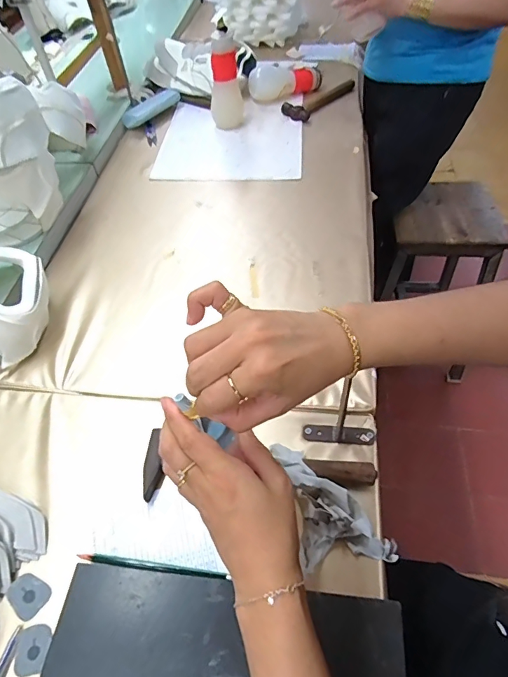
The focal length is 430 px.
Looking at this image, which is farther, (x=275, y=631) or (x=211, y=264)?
(x=211, y=264)

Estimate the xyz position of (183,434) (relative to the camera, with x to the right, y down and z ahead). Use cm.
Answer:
(-5.0, 6.8, 30.2)

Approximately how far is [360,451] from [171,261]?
0.423 metres

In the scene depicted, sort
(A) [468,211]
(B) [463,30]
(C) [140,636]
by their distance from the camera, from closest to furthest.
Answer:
1. (C) [140,636]
2. (B) [463,30]
3. (A) [468,211]

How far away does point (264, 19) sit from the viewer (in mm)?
1195

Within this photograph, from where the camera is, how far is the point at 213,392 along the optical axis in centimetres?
27.5

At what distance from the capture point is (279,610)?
270 mm

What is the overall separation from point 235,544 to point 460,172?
2.266 meters

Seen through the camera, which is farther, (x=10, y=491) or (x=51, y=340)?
(x=51, y=340)

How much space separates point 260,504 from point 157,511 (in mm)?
214

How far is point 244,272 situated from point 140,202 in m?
0.288

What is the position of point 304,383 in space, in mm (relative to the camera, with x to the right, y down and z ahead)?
(34, 31, 289)

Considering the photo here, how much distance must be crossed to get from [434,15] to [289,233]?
1.668 feet

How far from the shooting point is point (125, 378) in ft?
1.884

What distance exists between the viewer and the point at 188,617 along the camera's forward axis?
37.3 cm

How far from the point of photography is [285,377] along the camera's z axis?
274mm

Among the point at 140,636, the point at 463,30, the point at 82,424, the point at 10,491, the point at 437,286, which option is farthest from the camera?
the point at 437,286

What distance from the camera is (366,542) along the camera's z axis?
418 mm

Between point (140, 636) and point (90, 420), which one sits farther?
point (90, 420)

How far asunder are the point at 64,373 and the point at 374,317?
44.2cm

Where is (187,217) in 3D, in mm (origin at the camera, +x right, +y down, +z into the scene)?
(-120, -215, 778)

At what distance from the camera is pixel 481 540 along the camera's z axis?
1.085m

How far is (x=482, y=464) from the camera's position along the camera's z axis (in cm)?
120.6
